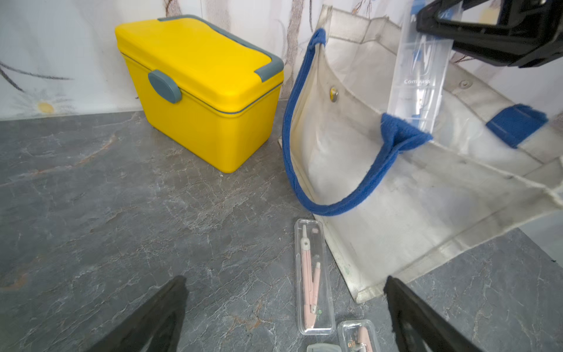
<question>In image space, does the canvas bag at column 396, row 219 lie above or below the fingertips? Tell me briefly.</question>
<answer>The canvas bag at column 396, row 219 appears above the fingertips in the image.</answer>
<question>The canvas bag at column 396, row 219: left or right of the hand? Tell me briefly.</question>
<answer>From what I can see, right.</answer>
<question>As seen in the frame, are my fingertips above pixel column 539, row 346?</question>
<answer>Yes.</answer>
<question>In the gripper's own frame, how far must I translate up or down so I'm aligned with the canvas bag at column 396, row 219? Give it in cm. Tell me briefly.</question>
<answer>Move 3.5 cm down.</answer>
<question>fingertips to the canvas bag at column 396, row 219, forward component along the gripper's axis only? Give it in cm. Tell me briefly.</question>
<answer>9.0 cm.</answer>
